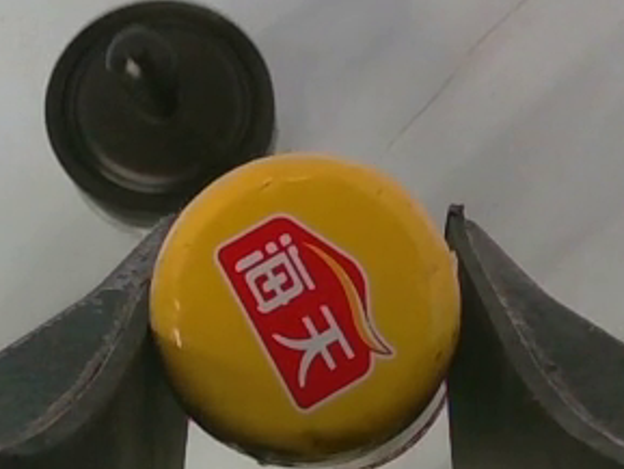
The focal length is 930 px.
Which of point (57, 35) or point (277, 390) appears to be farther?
point (57, 35)

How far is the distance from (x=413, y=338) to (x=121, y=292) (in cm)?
3.5

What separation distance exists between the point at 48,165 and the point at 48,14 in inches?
2.42

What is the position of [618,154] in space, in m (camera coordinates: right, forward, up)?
(0.121, 0.365, 0.032)

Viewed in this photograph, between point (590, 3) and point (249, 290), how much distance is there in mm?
318

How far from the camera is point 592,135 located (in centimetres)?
36.5

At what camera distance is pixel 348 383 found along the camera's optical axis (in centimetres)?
8.5

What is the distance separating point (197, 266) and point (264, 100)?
156mm

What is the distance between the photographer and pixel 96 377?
83mm

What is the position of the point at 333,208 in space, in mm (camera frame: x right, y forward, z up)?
(2, 100, 3)

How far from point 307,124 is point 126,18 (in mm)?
123

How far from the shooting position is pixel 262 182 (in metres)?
0.10

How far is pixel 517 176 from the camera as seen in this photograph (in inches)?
14.24

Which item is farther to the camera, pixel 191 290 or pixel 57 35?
pixel 57 35

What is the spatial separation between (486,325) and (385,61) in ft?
0.92

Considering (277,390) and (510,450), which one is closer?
(510,450)

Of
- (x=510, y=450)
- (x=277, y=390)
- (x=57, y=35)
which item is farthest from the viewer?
(x=57, y=35)

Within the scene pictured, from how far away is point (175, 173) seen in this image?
0.25m

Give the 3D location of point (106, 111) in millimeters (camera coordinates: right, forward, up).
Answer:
(-54, 246, 33)

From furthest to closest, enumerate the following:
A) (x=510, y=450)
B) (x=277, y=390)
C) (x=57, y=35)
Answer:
(x=57, y=35)
(x=277, y=390)
(x=510, y=450)

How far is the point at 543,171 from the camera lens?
0.36 meters

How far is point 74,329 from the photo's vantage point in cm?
10.2

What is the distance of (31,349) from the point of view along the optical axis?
0.319 ft
